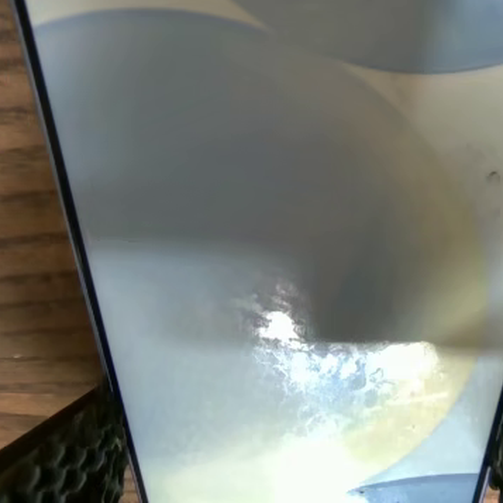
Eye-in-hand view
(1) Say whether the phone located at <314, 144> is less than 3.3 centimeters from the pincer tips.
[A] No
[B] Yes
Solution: [A] No
